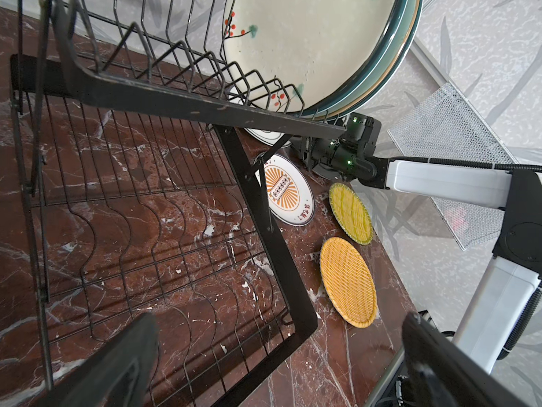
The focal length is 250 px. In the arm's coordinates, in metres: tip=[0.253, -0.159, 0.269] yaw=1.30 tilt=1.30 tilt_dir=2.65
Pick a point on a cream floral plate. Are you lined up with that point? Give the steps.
Cream floral plate: at (310, 35)
Going straight down, the gripper lands at: (116, 391)
Error right in the picture ≈ 0.010 m
Error up in the picture ≈ 0.243 m
Picture right, in the arm's axes = (cos(yaw), sin(yaw)) = (cos(1.30), sin(1.30)) = (0.267, 0.964)
Picture up, in the arm's axes = (-sin(yaw), cos(yaw)) = (-0.964, 0.267)
Move = error right × picture right + error up × picture up = 0.010 × (0.267, 0.964) + 0.243 × (-0.964, 0.267) = (-0.232, 0.075) m
Goal = tip + move = (0.253, -0.159) + (-0.232, 0.075) = (0.021, -0.084) m
Distance to move = √((-0.232)² + 0.075²) = 0.244 m
Lined up (within 0.02 m)? 0.244 ≥ 0.02, so no
